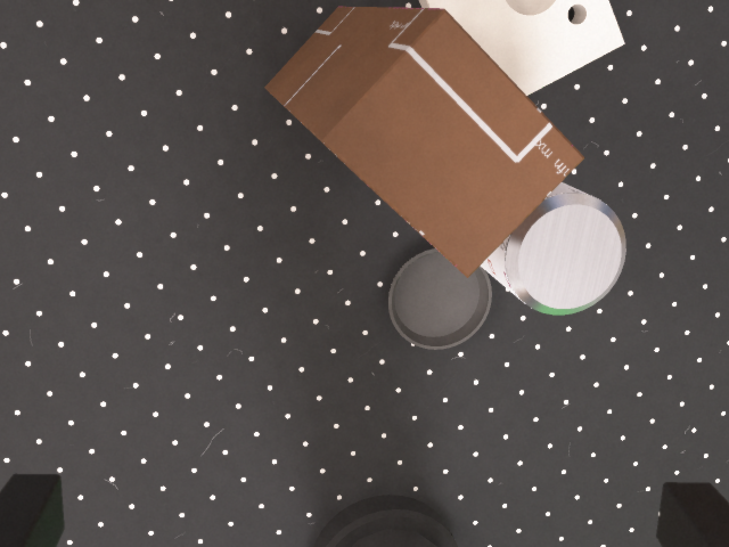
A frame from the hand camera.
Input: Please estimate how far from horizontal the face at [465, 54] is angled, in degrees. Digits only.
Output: 0
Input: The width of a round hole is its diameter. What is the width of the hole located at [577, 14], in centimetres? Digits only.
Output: 1.0
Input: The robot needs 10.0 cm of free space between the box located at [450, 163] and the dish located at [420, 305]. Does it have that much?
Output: no
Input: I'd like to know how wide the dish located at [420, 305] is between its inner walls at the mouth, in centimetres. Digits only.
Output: 5.6
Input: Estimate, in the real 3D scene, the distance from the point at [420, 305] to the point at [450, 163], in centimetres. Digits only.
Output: 23.0
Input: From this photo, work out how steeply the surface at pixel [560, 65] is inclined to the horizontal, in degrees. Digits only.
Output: 0
